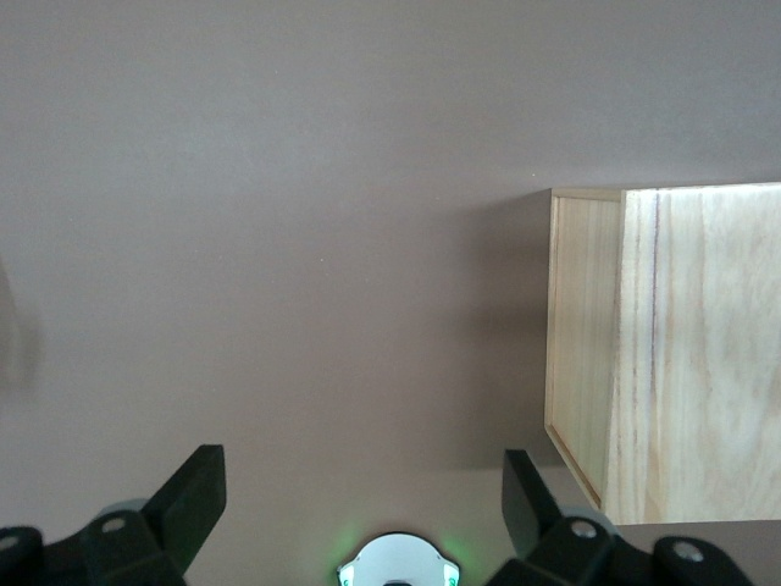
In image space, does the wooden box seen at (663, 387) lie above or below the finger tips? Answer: Above
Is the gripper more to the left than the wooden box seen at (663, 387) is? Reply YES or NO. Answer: YES
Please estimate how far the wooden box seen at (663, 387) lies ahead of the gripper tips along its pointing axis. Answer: Around 28.6 cm
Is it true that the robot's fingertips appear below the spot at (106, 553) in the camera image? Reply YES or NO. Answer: NO
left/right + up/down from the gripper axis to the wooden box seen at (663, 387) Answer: 26.9 cm to the right, 4.9 cm down
